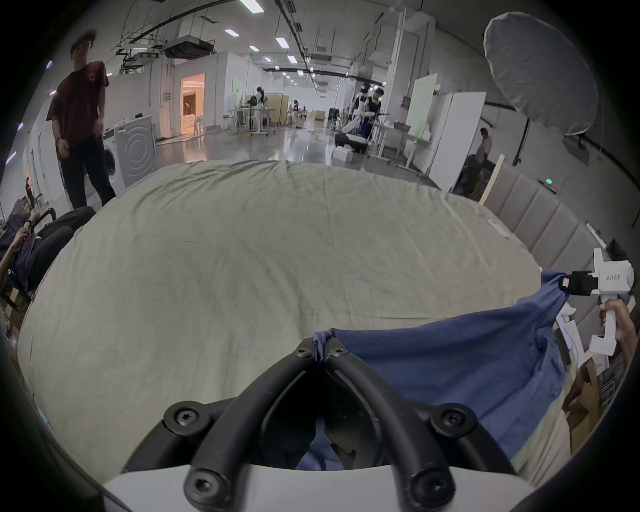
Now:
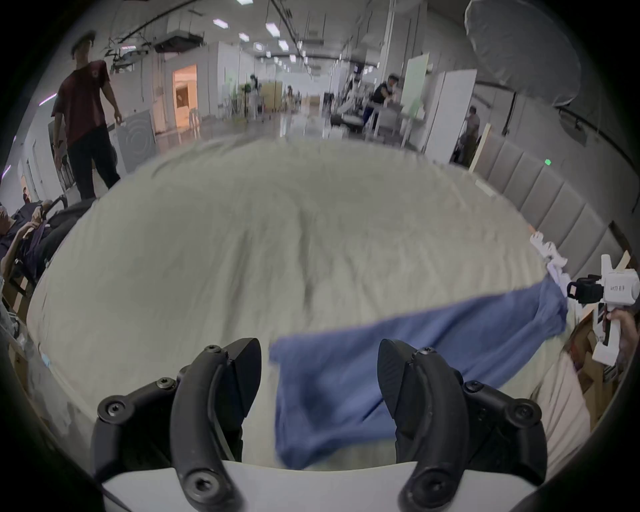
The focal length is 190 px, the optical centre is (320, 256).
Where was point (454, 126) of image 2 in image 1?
[461, 150]
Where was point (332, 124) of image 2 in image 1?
[336, 143]
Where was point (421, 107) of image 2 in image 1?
[426, 128]
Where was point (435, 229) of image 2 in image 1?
[449, 312]
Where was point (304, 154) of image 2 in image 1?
[301, 194]
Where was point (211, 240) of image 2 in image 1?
[180, 338]
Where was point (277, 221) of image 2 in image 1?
[257, 317]
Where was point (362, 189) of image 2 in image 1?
[367, 255]
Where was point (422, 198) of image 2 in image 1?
[435, 261]
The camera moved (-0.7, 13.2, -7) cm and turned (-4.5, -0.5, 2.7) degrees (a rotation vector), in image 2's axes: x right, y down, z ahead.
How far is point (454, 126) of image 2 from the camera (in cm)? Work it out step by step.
Same point in image 1: (461, 150)
Lens distortion: too large to triangulate
Depth ≈ 189.8 cm
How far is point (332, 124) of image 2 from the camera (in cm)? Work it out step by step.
Same point in image 1: (336, 143)
Lens distortion: too large to triangulate
Depth ≈ 337.9 cm
